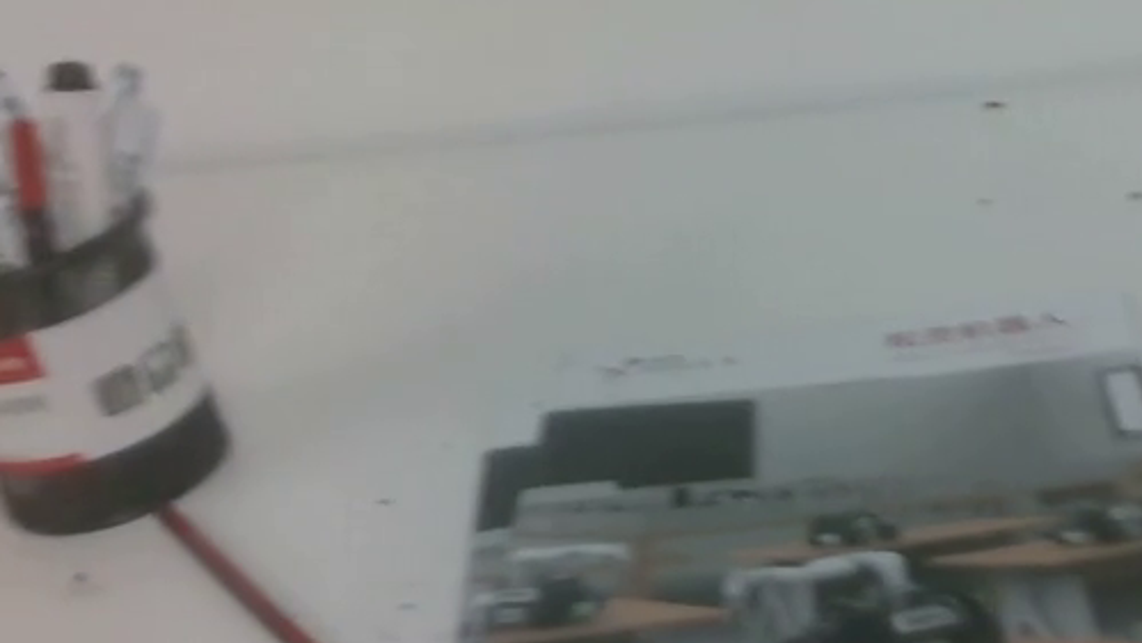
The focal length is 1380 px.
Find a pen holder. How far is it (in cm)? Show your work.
Location: (108, 419)
Edge pixels: (44, 263), (131, 519)
Span in pixels = √((131 - 44)² + (519 - 263)²) = 270 px
Real span ≈ 9.8 cm
Depth = focal length · real span / span in pixels = 1380 · 9.8 / 270 = 50.1 cm
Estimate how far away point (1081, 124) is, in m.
0.689
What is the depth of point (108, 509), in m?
0.505
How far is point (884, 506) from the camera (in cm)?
44.4
